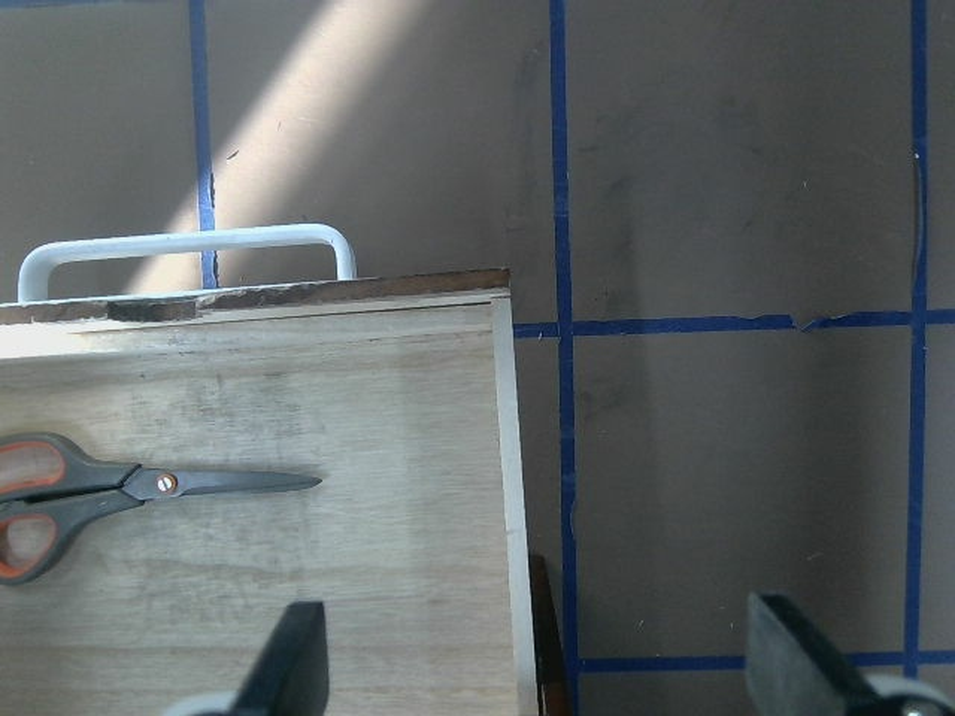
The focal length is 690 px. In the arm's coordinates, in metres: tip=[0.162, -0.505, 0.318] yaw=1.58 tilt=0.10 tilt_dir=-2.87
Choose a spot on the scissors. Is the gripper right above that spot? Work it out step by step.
Scissors: pixel (54, 488)
Spot straight below the gripper: (518, 480)
Error right in the image ~ -0.240 m
Error up in the image ~ -0.006 m
Image right, in the arm's axes = (cos(yaw), sin(yaw)) = (cos(1.58), sin(1.58)) = (-0.009, 1.000)
Image up, in the arm's axes = (-sin(yaw), cos(yaw)) = (-1.000, -0.009)
Move = error right * image right + error up * image up = -0.240 * (-0.009, 1.000) + (-0.006) * (-1.000, -0.009) = (0.008, -0.240) m
New position = tip + move = (0.162, -0.505) + (0.008, -0.240) = (0.170, -0.745) m
Distance to move = sqrt(0.008**2 + (-0.240)**2) = 0.240 m
Lined up (within 0.02 m)? 0.240 >= 0.02, so no
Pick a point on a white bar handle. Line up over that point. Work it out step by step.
White bar handle: pixel (45, 257)
Spot straight below the gripper: (518, 480)
Error right in the image ~ -0.228 m
Error up in the image ~ 0.111 m
Image right, in the arm's axes = (cos(yaw), sin(yaw)) = (cos(1.58), sin(1.58)) = (-0.009, 1.000)
Image up, in the arm's axes = (-sin(yaw), cos(yaw)) = (-1.000, -0.009)
Move = error right * image right + error up * image up = -0.228 * (-0.009, 1.000) + 0.111 * (-1.000, -0.009) = (-0.109, -0.229) m
New position = tip + move = (0.162, -0.505) + (-0.109, -0.229) = (0.053, -0.734) m
Distance to move = sqrt((-0.109)**2 + (-0.229)**2) = 0.254 m
Already lined up (within 0.02 m)? 0.254 >= 0.02, so no
